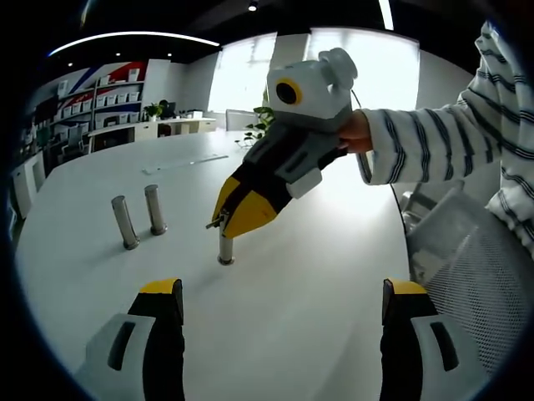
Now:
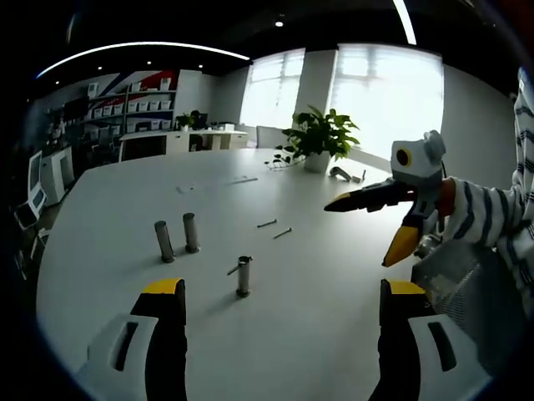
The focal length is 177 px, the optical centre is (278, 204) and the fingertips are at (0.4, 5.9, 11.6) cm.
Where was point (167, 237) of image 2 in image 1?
[127, 216]
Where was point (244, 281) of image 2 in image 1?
[227, 249]
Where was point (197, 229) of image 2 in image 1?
[161, 204]
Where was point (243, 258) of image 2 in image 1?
[214, 224]
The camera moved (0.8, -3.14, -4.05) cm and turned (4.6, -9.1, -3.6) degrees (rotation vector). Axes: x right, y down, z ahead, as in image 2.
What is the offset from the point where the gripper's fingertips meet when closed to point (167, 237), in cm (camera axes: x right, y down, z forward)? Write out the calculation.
Match in image 1: (127, 216)
Lens distortion: too large to triangulate
Depth ≈ 21.7 cm
Right of the camera ≈ -16.1 cm
Down from the camera ≈ 4.7 cm
From the fingertips = (right, down, depth) − fingertips = (-16.1, 4.7, 21.7) − (0.4, 5.9, 11.6) = (-16.5, -1.2, 10.1) cm
Between the fingers? no
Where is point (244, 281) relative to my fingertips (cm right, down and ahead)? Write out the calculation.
Match in image 1: (227, 249)
Lens distortion: too large to triangulate
Depth ≈ 19.7 cm
Right of the camera ≈ -4.1 cm
Down from the camera ≈ 9.3 cm
From the fingertips = (right, down, depth) − fingertips = (-4.1, 9.3, 19.7) − (0.4, 5.9, 11.6) = (-4.5, 3.4, 8.1) cm
Between the fingers? no
